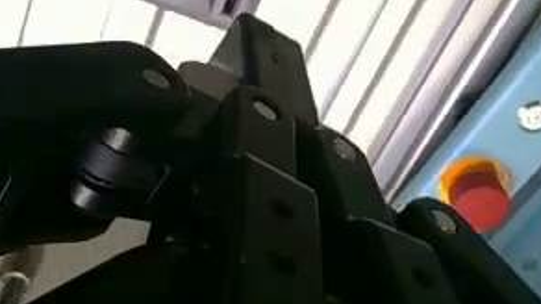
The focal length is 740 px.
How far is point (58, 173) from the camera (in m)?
0.103
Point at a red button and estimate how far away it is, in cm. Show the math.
Location: (478, 195)
Edges: (465, 175), (495, 226)
Size in pixels = sqrt((495 - 465)^2 + (226 - 175)^2) = 59 px
Physical size: about 3.0 cm
Depth = focal length * physical size / size in pixels = 740 * 3.0 / 59 = 37.6 cm
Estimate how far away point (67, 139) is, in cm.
9.7
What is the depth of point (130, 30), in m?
0.378
